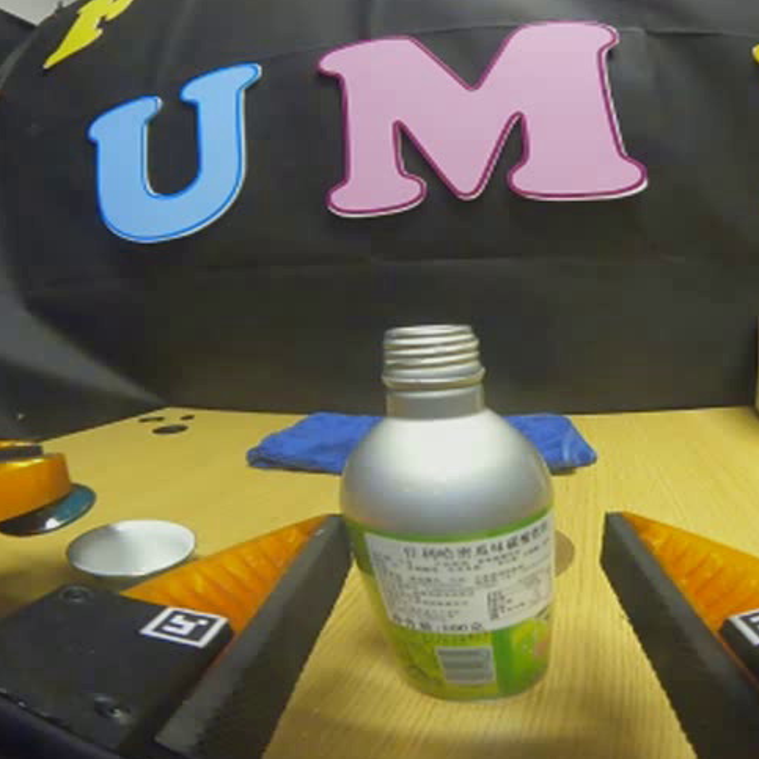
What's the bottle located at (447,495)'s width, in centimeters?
6 centimetres

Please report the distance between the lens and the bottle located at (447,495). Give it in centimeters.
14 centimetres

